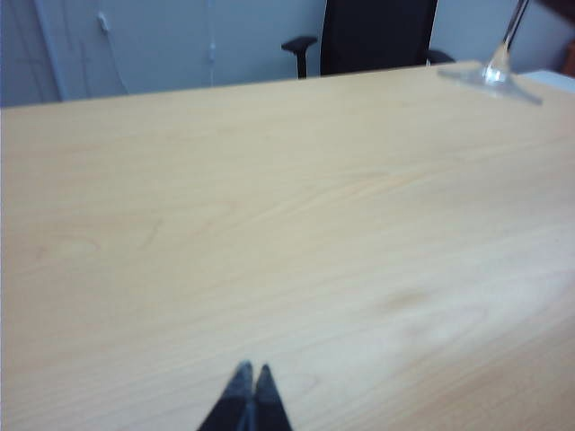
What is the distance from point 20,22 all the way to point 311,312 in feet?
5.647

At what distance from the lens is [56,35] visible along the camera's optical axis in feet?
5.020

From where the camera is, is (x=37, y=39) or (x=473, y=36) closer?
(x=37, y=39)

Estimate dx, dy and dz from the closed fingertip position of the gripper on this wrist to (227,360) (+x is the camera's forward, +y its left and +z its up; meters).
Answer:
(0.161, 0.033, -0.052)

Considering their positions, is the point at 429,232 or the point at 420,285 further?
the point at 429,232

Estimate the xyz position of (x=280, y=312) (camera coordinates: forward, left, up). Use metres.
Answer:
(0.289, 0.010, -0.068)

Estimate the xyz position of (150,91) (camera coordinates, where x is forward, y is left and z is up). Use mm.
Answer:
(1775, 627, 544)

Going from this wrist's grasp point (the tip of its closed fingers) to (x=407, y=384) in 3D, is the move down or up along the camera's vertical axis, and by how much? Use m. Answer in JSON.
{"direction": "down", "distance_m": 0.063}

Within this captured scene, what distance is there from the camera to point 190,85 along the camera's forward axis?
1832 mm

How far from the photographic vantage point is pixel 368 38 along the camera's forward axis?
1707mm

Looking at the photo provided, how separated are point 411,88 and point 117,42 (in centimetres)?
135.9

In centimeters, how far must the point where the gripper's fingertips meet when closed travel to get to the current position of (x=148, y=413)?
16.6

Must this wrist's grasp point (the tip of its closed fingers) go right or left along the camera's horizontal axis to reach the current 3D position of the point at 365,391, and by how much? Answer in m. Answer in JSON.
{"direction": "right", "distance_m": 0.050}

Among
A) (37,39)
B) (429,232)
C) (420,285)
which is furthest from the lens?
(37,39)

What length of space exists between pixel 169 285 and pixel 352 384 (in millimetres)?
152

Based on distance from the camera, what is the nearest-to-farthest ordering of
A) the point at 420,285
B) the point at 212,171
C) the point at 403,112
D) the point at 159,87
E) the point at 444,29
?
the point at 420,285 < the point at 212,171 < the point at 403,112 < the point at 159,87 < the point at 444,29

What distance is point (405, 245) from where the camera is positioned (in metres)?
0.357

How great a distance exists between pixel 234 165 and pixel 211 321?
0.231 meters

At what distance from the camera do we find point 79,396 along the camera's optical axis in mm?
234

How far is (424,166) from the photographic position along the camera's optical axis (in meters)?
0.484

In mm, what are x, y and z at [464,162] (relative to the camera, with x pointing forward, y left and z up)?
(496, -205, 66)

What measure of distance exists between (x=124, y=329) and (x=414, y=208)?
0.281m

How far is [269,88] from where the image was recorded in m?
0.717

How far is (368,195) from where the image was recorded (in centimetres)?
42.6

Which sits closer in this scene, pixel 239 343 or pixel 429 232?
pixel 239 343

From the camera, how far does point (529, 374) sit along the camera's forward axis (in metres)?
0.253

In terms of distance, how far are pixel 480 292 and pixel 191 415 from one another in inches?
8.74
